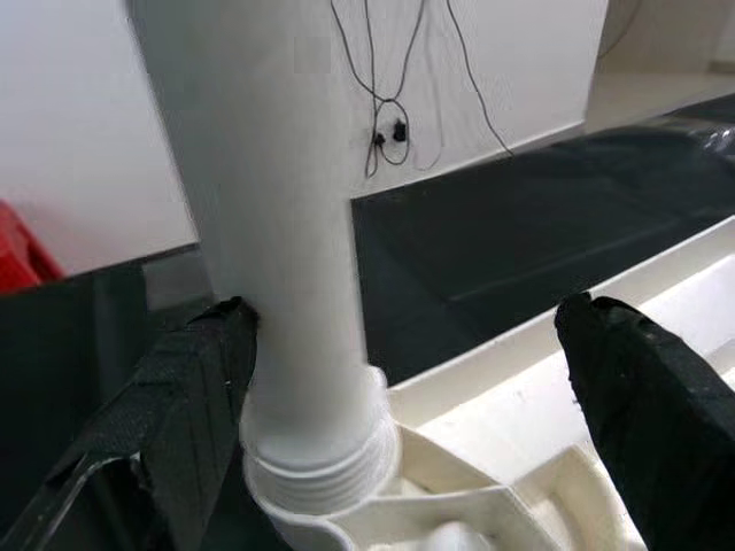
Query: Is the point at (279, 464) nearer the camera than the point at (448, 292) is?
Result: Yes.
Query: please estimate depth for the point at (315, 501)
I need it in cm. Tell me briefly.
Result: Approximately 14.9 cm.
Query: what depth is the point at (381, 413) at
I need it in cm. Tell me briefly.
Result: The point at (381, 413) sits about 16.5 cm away.
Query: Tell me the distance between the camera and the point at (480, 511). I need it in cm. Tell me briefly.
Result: Roughly 15.6 cm.
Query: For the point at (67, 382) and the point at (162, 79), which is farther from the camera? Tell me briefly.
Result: The point at (67, 382) is the farther one.
